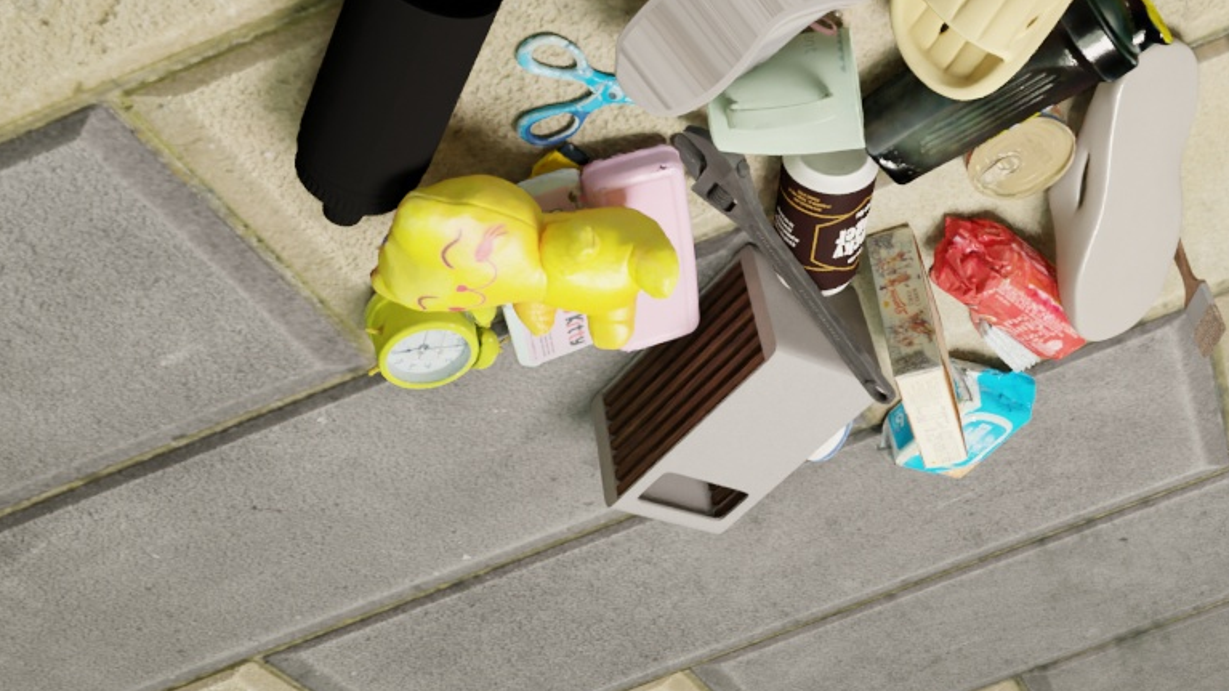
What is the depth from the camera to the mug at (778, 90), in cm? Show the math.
Edges: (706, 107), (862, 107)
Real span across the line of sight ≈ 10.6 cm
Span in the image = 862 - 706 = 156 px
Focal length ≈ 1470 px
Distance = focal length × real span / span in the image = 1470 × 10.6 / 156 = 99.9 cm
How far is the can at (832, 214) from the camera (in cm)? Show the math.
Edges: (850, 150), (825, 295)
Real span across the line of sight ≈ 11.2 cm
Span in the image = √((850 - 825)² + (295 - 150)²) = 147 px
Distance = focal length × real span / span in the image = 1470 × 11.2 / 147 = 112.0 cm
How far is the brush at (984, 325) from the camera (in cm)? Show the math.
Edges: (933, 276), (1038, 362)
Real span across the line of sight ≈ 12.0 cm
Span in the image = √((1038 - 933)² + (362 - 276)²) = 136 px
Distance = focal length × real span / span in the image = 1470 × 12.0 / 136 = 129.7 cm
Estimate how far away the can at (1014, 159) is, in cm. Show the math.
Edges: (973, 186), (1075, 134)
Real span across the line of sight ≈ 8.9 cm
Span in the image = √((1075 - 973)² + (186 - 134)²) = 114 px
Distance = focal length × real span / span in the image = 1470 × 8.9 / 114 = 114.8 cm
